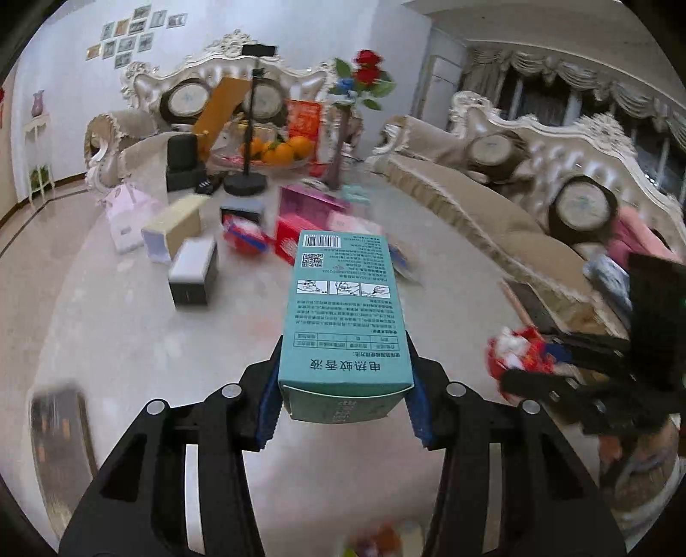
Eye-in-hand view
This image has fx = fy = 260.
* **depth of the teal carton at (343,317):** 99 millimeters
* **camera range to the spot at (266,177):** 555 millimeters
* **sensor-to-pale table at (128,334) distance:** 195 millimeters
